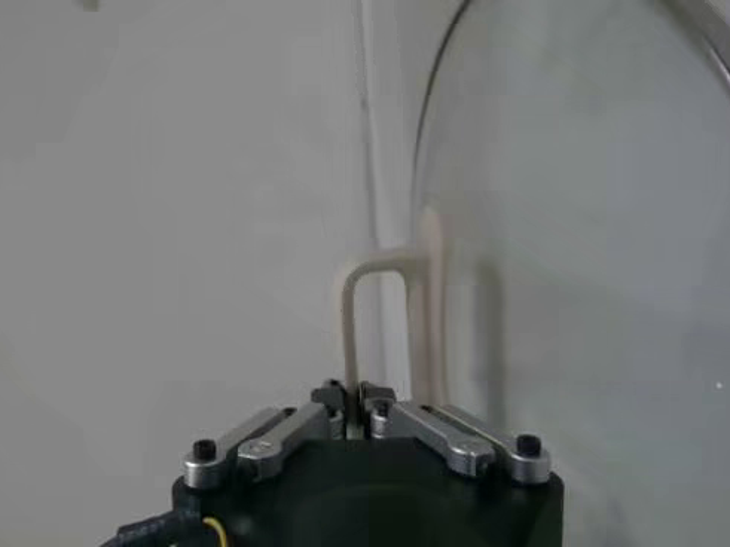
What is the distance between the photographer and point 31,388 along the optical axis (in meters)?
0.533

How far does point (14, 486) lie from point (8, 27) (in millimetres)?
519

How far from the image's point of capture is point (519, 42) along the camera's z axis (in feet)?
0.616

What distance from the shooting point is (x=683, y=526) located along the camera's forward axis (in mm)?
133

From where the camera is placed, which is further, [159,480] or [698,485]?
[159,480]

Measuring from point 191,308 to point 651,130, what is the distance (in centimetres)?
50.4

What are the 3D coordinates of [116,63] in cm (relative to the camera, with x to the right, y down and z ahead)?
(-26.1, -22.0, 49.3)

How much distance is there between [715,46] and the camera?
0.370 ft

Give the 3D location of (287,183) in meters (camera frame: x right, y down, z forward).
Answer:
(-0.087, -0.100, 0.541)

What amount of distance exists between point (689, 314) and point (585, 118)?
0.066 meters

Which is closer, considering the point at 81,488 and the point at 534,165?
the point at 534,165

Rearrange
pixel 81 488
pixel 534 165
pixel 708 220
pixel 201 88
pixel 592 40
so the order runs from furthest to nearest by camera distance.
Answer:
1. pixel 81 488
2. pixel 201 88
3. pixel 534 165
4. pixel 592 40
5. pixel 708 220

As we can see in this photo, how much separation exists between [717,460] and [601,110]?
0.314 feet

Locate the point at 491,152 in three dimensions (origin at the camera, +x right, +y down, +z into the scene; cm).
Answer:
(5.5, -5.3, 22.3)

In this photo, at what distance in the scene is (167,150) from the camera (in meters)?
0.516

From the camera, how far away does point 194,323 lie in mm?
551

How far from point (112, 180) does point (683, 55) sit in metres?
0.526

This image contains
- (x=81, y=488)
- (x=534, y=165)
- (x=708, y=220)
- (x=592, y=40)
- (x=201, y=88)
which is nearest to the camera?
(x=708, y=220)

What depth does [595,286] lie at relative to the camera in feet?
0.525

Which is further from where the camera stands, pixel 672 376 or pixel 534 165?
pixel 534 165

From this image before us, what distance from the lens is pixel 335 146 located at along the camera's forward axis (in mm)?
542

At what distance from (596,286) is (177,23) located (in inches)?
19.91

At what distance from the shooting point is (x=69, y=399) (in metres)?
0.542
